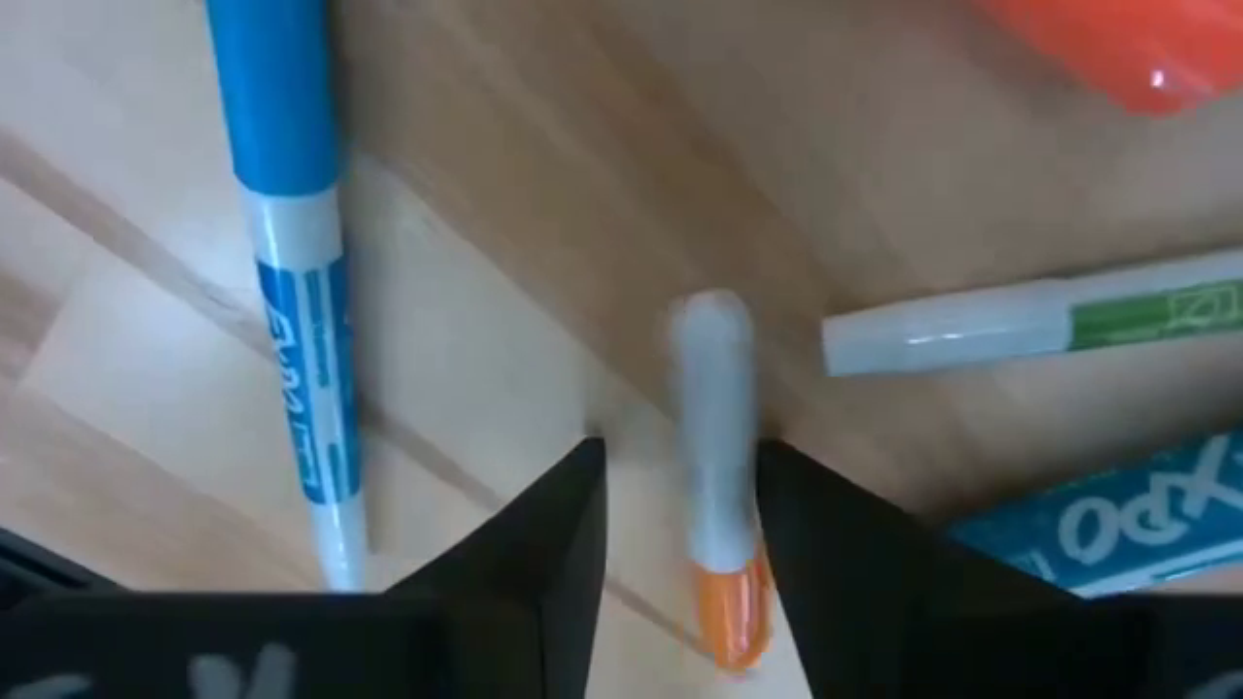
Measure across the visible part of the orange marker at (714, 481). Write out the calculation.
Actual size: about 1.0 cm
Endpoints: (687, 484), (751, 479)
Apparent size = sqrt((751 - 687)^2 + (484 - 479)^2) = 64 px
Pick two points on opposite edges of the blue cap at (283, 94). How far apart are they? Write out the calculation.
Actual size: about 1.0 cm
Endpoints: (225, 100), (329, 91)
Apparent size = sqrt((329 - 225)^2 + (100 - 91)^2) = 104 px
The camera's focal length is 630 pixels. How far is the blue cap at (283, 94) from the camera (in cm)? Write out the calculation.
Depth = focal length * actual size / apparent size = 630 * 1.0 / 104 = 6.1 cm
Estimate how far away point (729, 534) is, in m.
0.105
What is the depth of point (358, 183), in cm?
7.5
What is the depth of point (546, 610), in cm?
6.0
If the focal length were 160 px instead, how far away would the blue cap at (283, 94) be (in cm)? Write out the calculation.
Depth = focal length * actual size / apparent size = 160 * 1.0 / 104 = 1.5 cm
